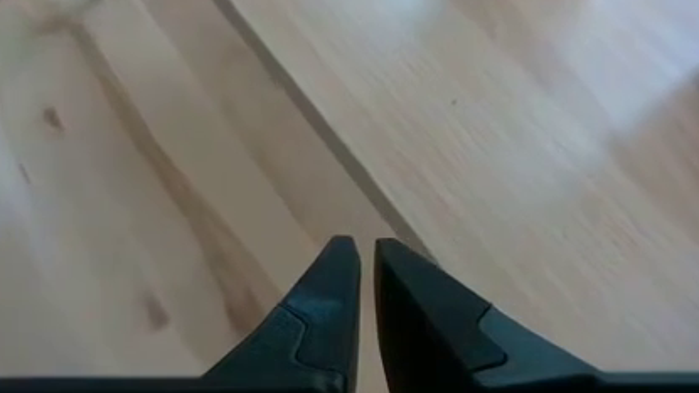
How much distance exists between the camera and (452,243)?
16.6 centimetres

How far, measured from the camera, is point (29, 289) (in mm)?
281

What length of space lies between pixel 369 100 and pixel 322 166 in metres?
0.156

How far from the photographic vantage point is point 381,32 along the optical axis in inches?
7.98

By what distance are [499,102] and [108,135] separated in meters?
0.243

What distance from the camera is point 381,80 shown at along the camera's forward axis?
0.192 meters

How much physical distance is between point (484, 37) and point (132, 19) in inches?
10.71

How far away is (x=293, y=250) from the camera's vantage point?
12.32 inches

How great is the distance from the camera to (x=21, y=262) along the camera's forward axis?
0.941 feet

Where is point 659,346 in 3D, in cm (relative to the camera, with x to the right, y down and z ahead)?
(8.8, 4.2, 16.0)

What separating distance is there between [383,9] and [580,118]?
83mm

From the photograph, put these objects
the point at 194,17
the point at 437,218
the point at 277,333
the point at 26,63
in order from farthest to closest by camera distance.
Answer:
the point at 194,17 > the point at 26,63 > the point at 437,218 > the point at 277,333

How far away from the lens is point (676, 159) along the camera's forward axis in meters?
0.193

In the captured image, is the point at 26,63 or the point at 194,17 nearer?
the point at 26,63

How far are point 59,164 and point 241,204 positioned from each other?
111 millimetres

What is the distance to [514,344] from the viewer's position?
0.217 feet

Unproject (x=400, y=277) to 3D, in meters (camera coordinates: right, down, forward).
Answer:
(0.008, 0.012, 0.086)

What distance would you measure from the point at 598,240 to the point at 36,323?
26.3cm

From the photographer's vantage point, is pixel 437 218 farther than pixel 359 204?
No

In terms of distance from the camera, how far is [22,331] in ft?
0.892

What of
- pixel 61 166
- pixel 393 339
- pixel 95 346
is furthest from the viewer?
pixel 61 166

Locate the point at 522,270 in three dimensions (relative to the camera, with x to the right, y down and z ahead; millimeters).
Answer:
(51, 22, 165)

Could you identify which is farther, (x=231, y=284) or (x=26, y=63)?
(x=26, y=63)
